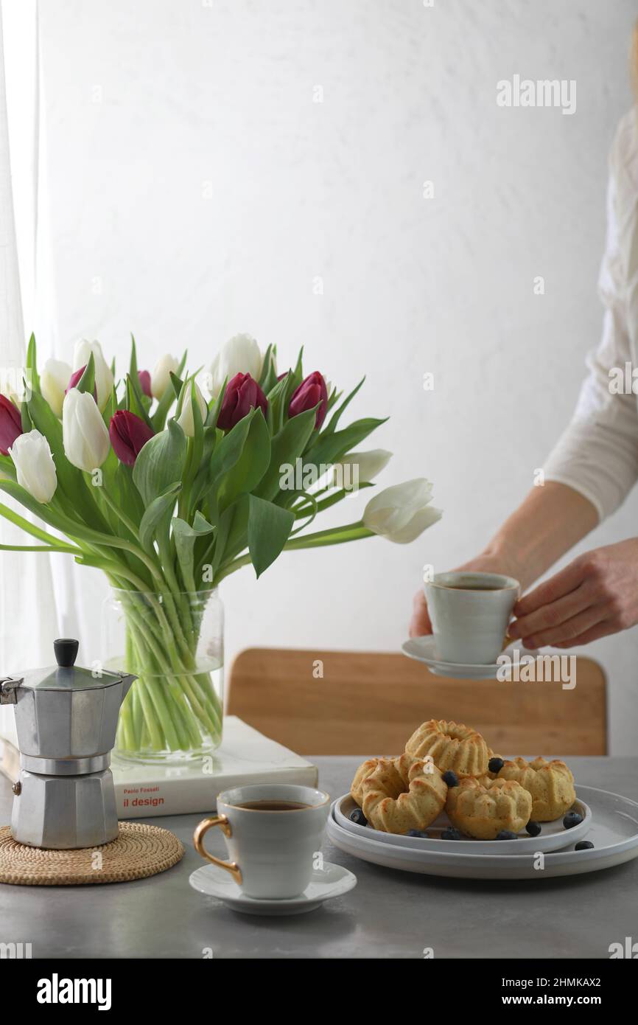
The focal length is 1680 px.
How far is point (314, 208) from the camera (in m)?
2.649
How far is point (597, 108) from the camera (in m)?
2.631
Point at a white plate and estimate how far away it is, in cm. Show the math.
Location: (468, 845)
Edge pixels: (339, 824), (583, 836)
Size in pixels = √((583 - 339)² + (836 - 824)²) = 244 px
True size ≈ 19.1 cm
Distance = focal length × true size / size in pixels = 1680 × 19.1 / 244 = 131.5 cm
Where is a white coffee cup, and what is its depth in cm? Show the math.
Location: (268, 836)
Edge pixels: (202, 857), (327, 816)
Size in pixels = √((327 - 202)² + (857 - 816)²) = 132 px
True size ≈ 9.6 cm
Distance = focal length × true size / size in pixels = 1680 × 9.6 / 132 = 122.2 cm
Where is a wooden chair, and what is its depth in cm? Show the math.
Location: (409, 700)
Edge pixels: (230, 691), (605, 719)
Size in pixels = √((605 - 230)² + (719 - 691)²) = 376 px
True size ≈ 51.4 cm
Distance = focal length × true size / size in pixels = 1680 × 51.4 / 376 = 229.7 cm
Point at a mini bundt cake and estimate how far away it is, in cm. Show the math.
Location: (399, 793)
Edge pixels: (351, 788), (444, 798)
Size in pixels = √((444 - 351)² + (798 - 788)²) = 94 px
True size ≈ 7.5 cm
Distance = focal length × true size / size in pixels = 1680 × 7.5 / 94 = 134.0 cm
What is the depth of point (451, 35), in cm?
261.3
